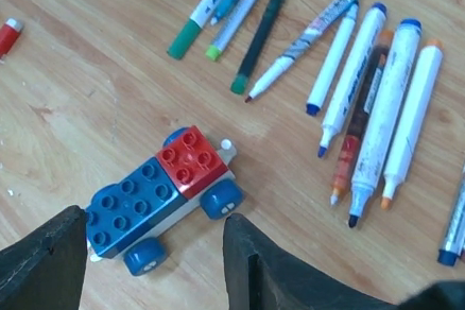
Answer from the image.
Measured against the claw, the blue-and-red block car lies right.
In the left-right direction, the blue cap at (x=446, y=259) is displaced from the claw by 16cm to the right.
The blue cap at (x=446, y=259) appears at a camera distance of 25cm.
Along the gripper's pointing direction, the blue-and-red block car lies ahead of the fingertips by 8cm.
